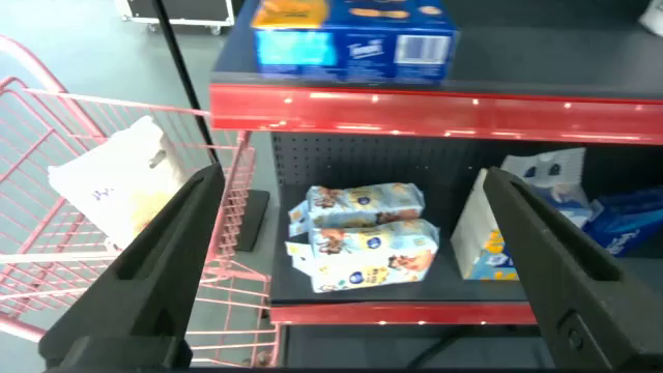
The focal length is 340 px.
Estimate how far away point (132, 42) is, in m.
2.27
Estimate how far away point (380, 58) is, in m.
0.26
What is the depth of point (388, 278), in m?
0.59
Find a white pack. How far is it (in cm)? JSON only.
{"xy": [118, 182], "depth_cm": 51.7}
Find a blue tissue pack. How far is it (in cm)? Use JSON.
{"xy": [339, 40], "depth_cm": 25.5}
